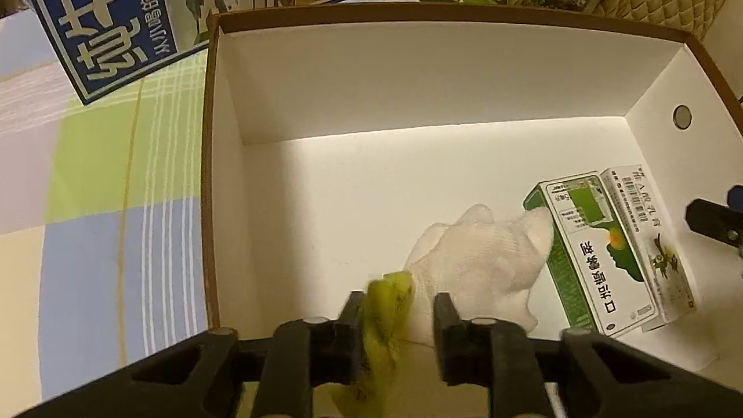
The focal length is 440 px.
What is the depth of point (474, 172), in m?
0.312
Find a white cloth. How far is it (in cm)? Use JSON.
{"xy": [487, 262], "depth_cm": 22.7}
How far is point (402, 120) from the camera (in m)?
0.307
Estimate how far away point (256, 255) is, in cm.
25.5
